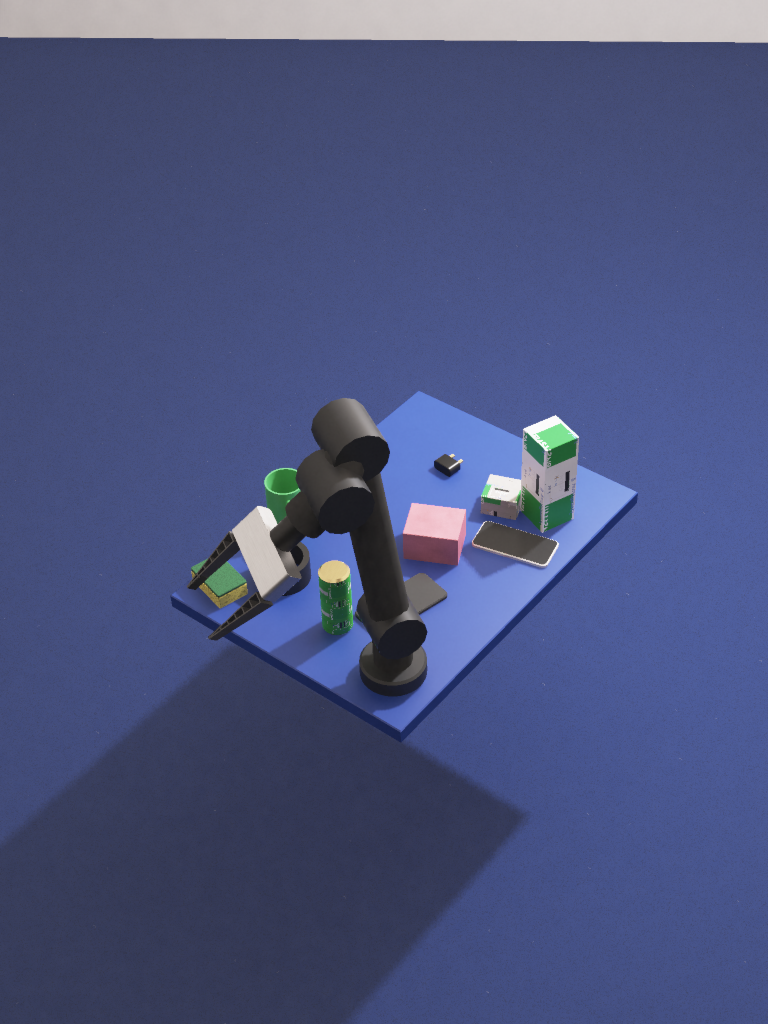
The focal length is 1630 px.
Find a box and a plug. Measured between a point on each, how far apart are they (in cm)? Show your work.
Box: at (434, 534), depth ≈ 286.5 cm
Plug: at (447, 464), depth ≈ 306.4 cm
Gap in the image plane ≈ 13.2 cm
Depth gap = 306.4 − 286.5 = 19.9 cm
Straight-line distance = √(gap in the image plane² + depth gap²) = √(13.2² + 19.9²) = 23.9 cm
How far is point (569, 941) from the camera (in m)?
3.08
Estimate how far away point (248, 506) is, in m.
4.01
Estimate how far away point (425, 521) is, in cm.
289.0
